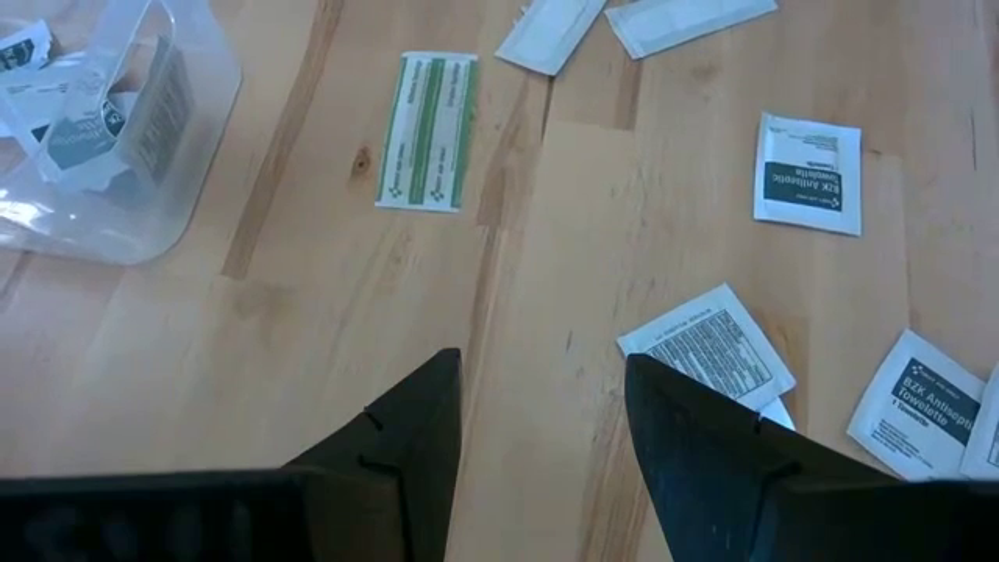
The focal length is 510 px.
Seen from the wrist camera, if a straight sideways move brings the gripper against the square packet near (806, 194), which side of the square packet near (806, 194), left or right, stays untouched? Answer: right
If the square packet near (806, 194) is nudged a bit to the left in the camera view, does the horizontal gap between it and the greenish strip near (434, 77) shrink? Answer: yes
